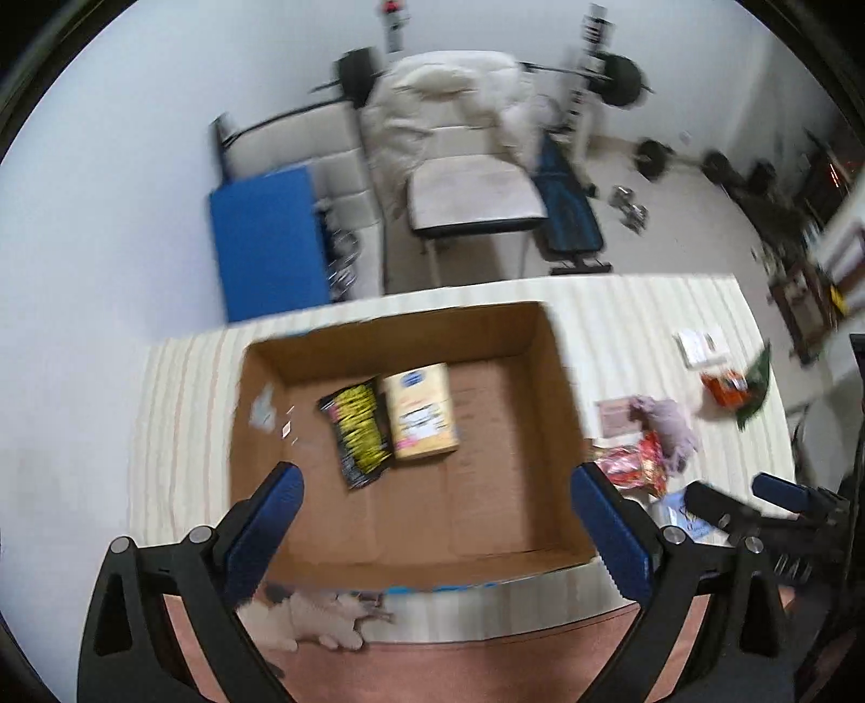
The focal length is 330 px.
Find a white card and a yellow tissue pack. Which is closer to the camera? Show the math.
White card: pixel (700, 346), depth ≈ 40.7 cm
Yellow tissue pack: pixel (425, 413), depth ≈ 35.5 cm
Depths: 35.5 < 40.7
Closer: yellow tissue pack
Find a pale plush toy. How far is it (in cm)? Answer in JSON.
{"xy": [319, 621], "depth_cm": 31.0}
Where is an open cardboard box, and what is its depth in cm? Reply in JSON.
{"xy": [565, 400], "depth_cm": 30.3}
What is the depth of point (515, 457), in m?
0.370
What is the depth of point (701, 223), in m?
1.443
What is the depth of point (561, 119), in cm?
149.5
